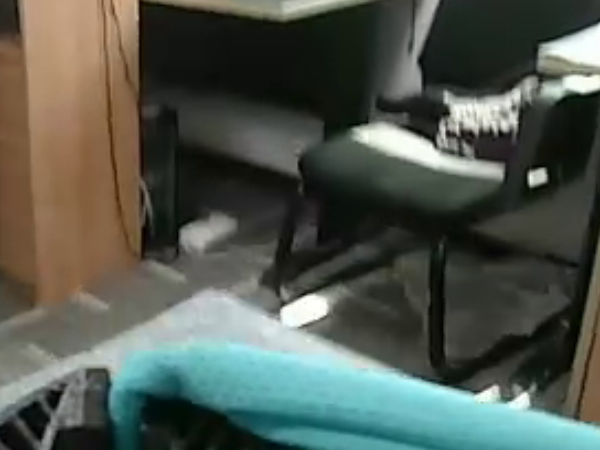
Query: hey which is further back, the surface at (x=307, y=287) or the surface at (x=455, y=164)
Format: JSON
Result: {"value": "surface at (x=307, y=287)"}
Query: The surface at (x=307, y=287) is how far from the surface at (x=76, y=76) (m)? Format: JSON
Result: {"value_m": 0.75}
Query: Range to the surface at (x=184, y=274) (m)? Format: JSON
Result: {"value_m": 2.54}
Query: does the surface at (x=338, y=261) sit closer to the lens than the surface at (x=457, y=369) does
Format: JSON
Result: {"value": false}
